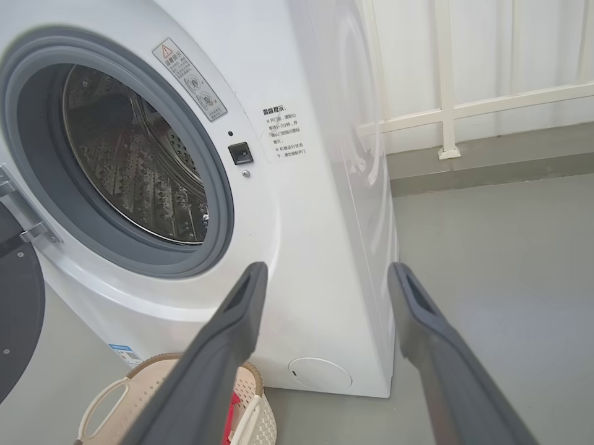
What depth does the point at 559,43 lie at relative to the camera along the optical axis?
78.3 cm

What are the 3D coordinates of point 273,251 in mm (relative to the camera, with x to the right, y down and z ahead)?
(-28, 36, 371)

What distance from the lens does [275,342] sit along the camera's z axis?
18.71 inches

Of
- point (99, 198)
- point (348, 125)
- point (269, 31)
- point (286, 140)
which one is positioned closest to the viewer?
point (269, 31)

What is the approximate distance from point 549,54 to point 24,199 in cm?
128.2

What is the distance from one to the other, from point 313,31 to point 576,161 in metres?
0.97

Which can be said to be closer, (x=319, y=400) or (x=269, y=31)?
(x=269, y=31)

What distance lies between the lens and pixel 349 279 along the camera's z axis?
13.92 inches

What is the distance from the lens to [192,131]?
1.069 ft

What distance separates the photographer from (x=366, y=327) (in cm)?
39.4

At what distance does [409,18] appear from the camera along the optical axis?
33.22 inches

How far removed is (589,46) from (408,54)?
0.50m

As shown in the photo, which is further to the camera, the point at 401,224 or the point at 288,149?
the point at 401,224

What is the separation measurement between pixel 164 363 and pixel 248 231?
357 mm

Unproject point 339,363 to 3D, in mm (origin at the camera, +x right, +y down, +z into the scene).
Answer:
(65, 215, 460)

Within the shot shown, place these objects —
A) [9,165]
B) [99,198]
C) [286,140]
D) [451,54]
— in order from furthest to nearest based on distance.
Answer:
1. [451,54]
2. [99,198]
3. [9,165]
4. [286,140]

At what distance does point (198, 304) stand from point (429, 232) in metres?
0.64

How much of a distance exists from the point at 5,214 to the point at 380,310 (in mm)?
582

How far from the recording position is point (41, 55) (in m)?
0.33

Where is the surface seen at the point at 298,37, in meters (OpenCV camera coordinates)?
(0.001, -0.145, 0.236)

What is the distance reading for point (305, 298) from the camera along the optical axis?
1.299 ft

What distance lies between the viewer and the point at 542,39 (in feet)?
2.59

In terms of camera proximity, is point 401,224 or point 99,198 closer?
point 99,198
